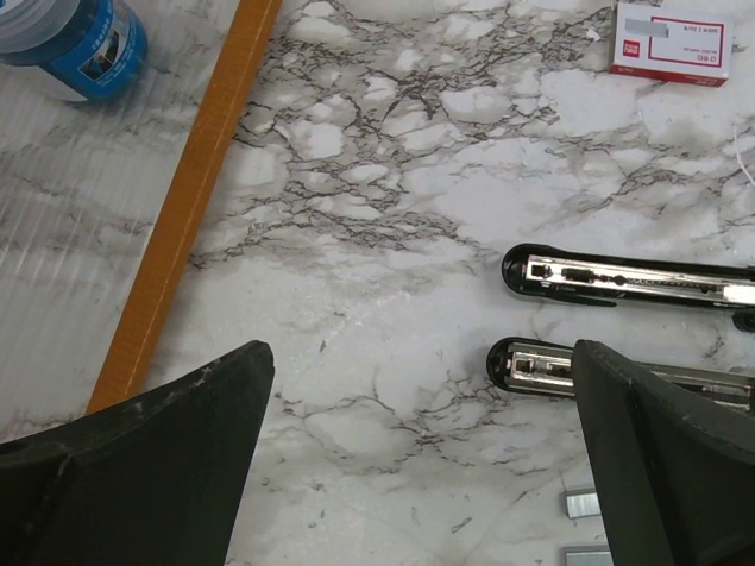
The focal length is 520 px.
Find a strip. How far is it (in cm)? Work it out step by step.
Pixel: (149, 303)
Edges: (167, 197), (204, 211)
Apparent size = √((204 - 167)² + (211 - 197)²) = 40 px
True size ≈ 2.1 cm
Depth = focal length × true size / apparent size = 520 × 2.1 / 40 = 27.3 cm
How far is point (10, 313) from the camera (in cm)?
27.9
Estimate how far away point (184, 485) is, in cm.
9.7
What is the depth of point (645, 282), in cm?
26.4
